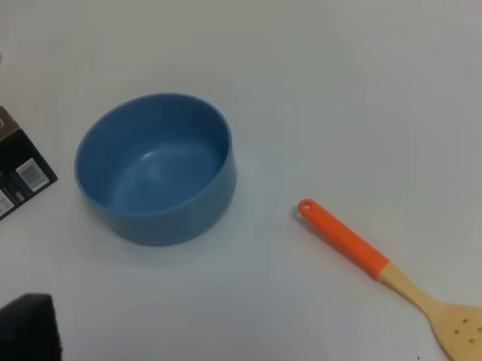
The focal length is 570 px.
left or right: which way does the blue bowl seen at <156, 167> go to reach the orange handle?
right
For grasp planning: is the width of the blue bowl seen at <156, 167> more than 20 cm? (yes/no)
No
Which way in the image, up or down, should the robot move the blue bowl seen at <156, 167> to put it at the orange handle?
down
